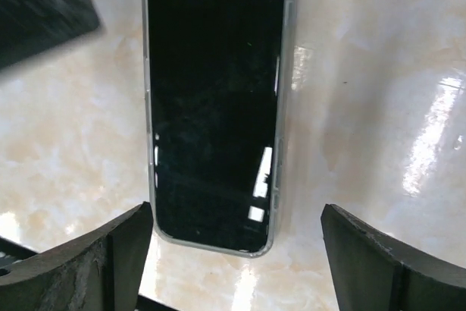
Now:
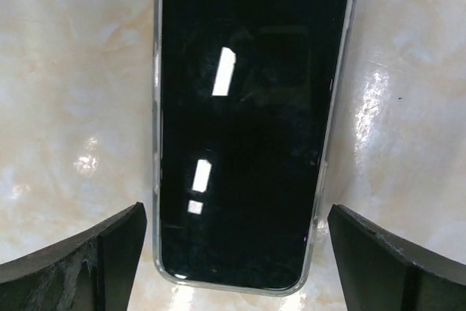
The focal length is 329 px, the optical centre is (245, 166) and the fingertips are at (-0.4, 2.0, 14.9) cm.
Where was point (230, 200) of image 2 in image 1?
[205, 170]
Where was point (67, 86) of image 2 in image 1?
[91, 83]
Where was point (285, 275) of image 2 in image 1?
[254, 239]
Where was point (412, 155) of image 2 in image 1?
[361, 133]
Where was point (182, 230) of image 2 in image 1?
[171, 197]
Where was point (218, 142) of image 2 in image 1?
[196, 125]
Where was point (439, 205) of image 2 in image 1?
[392, 182]
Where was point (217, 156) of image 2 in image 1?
[193, 134]
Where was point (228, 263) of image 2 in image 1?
[208, 226]
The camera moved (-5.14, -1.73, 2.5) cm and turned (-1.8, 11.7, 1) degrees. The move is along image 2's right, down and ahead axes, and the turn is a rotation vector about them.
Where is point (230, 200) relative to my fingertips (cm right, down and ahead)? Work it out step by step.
Match in image 1: (205, 170)
Lens distortion: small
With the camera's turn undone = (205, 170) rotated by (1.8, -11.7, -1) degrees = (134, 161)
Shift in x = 134 - 230 = -96 px
Pixels from centre = 134 - 245 = -111 px
Depth = (focal length · move right - pixels from centre · move ahead) / shift = (329 · (-5.14) - (-111) · 2.5) / (-96) = (-1691.06 - (-277.5)) / (-96) = -1413.56 / (-96) = 14.7 cm
Right of the camera = (x - centre x) · depth / focal length = (230 - 245) · 14.7 / 329 = -0.7 cm
Down from the camera = (y - centre y) · depth / focal length = (200 - 166) · 14.7 / 329 = 1.5 cm
From the fingertips = (right, down, depth) - fingertips = (-0.7, 1.5, 14.7) - (-0.4, 2.0, 14.9) = (-0.3, -0.5, -0.2) cm
Would closing now pinch that exact spot? yes
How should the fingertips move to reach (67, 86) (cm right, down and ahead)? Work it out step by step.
Match in image 1: (91, 83)
Lens distortion: small
With the camera's turn undone = (91, 83) rotated by (1.8, -11.7, -1) degrees = (-5, 64)
Shift in x = -5 - 67 = -72 px
Pixels from centre = -5 - 245 = -250 px
Depth = (focal length · move right - pixels from centre · move ahead) / shift = (329 · (-5.14) - (-250) · 2.5) / (-72) = (-1691.06 - (-625)) / (-72) = -1066.06 / (-72) = 14.8 cm
Right of the camera ≈ -8.2 cm
Down from the camera ≈ -3.6 cm
From the fingertips = (right, down, depth) - fingertips = (-8.2, -3.6, 14.8) - (-0.4, 2.0, 14.9) = (-7.8, -5.6, -0.1) cm
Would closing now pinch that exact spot? no
